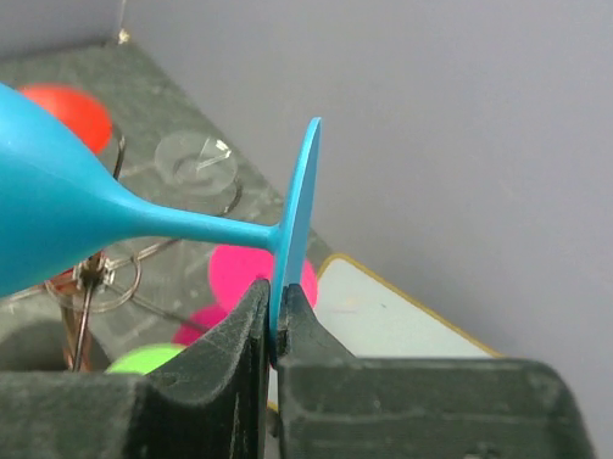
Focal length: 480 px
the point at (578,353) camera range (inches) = 24
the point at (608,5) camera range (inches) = 17
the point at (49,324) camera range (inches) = 22
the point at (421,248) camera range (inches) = 27
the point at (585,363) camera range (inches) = 24
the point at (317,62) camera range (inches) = 27
